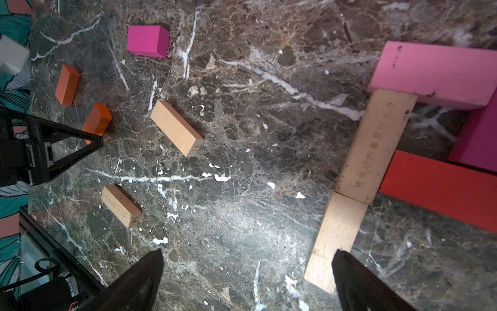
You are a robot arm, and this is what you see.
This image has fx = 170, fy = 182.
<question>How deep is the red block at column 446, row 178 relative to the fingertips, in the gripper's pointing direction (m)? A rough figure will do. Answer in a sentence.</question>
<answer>For the fingertips to be even with the red block at column 446, row 178, the arm must advance 0.03m.</answer>
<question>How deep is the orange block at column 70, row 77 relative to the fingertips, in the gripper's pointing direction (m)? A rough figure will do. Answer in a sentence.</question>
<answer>For the fingertips to be even with the orange block at column 70, row 77, the arm must advance 0.27m.</answer>
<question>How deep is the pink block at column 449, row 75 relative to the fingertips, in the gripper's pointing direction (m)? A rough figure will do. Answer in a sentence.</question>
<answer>For the fingertips to be even with the pink block at column 449, row 75, the arm must advance 0.06m.</answer>
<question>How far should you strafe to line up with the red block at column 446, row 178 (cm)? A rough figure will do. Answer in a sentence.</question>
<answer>The lateral offset of the red block at column 446, row 178 from the gripper fingertips is 12cm right.</answer>
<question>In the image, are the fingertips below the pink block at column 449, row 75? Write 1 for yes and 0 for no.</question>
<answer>1.</answer>
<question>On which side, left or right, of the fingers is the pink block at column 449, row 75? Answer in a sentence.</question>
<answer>Aligning the TCP with the pink block at column 449, row 75 requires a shift to the right.</answer>
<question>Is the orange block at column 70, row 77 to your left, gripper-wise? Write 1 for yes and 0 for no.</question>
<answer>1</answer>
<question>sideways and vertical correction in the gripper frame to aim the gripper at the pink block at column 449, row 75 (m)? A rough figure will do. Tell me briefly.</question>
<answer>It's 0.12m right and 0.08m up in the gripper's frame.</answer>
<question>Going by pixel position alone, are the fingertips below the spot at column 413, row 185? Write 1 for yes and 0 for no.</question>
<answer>1.</answer>
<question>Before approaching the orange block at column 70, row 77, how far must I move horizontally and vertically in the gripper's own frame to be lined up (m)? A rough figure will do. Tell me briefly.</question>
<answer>You'd move 0.31m left and 0.07m up.</answer>
